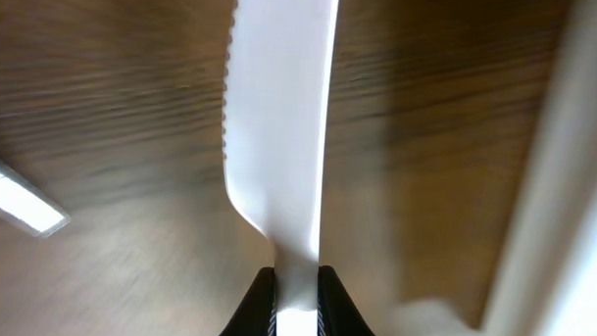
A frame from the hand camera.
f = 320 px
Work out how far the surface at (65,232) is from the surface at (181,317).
around 0.061 meters

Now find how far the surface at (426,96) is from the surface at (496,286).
around 0.119 meters

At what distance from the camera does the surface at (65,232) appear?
around 0.109 meters

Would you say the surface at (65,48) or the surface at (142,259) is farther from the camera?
the surface at (142,259)

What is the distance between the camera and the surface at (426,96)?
around 0.102 meters

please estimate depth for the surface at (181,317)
around 0.140 meters

